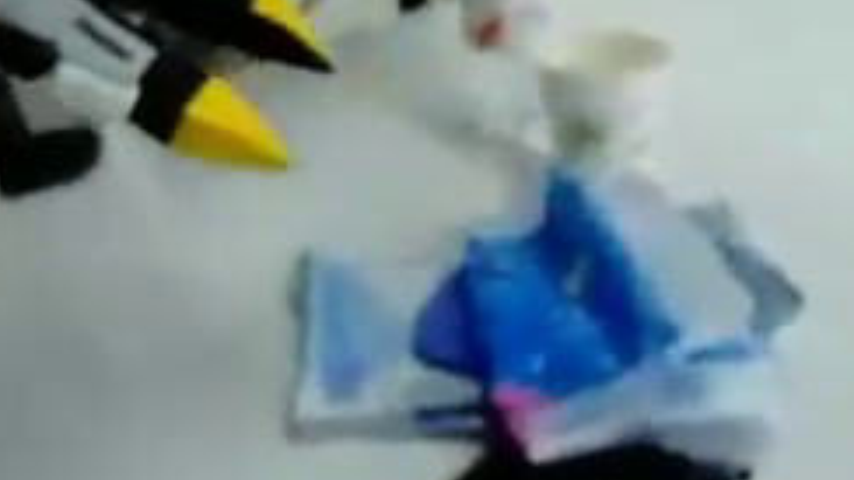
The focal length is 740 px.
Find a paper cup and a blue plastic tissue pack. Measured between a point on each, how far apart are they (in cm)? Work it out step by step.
Paper cup: pixel (586, 110), depth ≈ 36.8 cm
Blue plastic tissue pack: pixel (603, 320), depth ≈ 27.6 cm
Difference across the image ≈ 10.3 cm
Depth difference = 36.8 − 27.6 = 9.2 cm
Straight-line distance = √(difference across the image² + depth difference²) = √(10.3² + 9.2²) = 13.8 cm
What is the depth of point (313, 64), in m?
0.310
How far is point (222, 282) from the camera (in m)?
0.389
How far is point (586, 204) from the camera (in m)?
0.302
